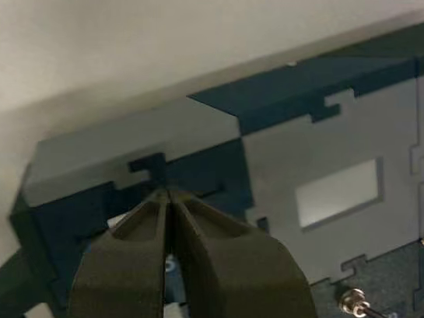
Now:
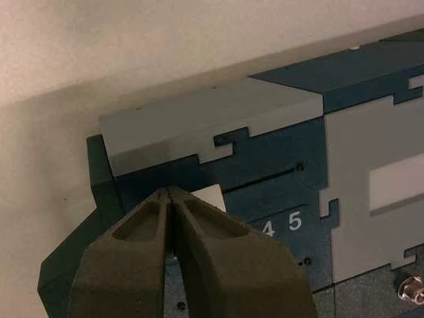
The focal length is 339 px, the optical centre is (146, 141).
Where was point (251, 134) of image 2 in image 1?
[167, 159]
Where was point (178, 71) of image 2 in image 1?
[119, 93]
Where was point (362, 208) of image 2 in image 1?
[293, 225]
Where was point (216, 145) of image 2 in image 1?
[132, 171]
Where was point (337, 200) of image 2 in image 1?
[265, 219]
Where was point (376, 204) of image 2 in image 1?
[306, 220]
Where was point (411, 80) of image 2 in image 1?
[326, 98]
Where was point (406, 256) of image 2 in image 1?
[343, 269]
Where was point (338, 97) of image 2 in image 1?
[253, 118]
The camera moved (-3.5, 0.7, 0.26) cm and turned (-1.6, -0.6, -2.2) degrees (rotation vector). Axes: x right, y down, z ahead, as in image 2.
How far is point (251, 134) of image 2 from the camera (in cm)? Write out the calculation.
Match in image 1: (167, 159)
Lens distortion: small
With the camera's turn undone = (167, 159) rotated by (1.6, 0.6, 2.2) degrees = (170, 150)
Parallax in x = 170 - 251 = -81 px
Pixels from centre = 170 - 146 = 24 px
Depth = (focal length * move right - pixels from centre * move ahead) / parallax = (339 * (-3.5) - 24 * 0.26) / (-81) = (-1186.5 - 6.24) / (-81) = -1192.74 / (-81) = 14.7 cm
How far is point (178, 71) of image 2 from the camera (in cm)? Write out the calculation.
Match in image 1: (119, 93)
Lens distortion: small
With the camera's turn undone = (119, 93) rotated by (1.6, 0.6, 2.2) degrees = (125, 82)
Parallax in x = 125 - 178 = -53 px
Pixels from centre = 125 - 146 = -21 px
Depth = (focal length * move right - pixels from centre * move ahead) / parallax = (339 * (-3.5) - (-21) * 0.26) / (-53) = (-1186.5 - (-5.46)) / (-53) = -1181.04 / (-53) = 22.3 cm
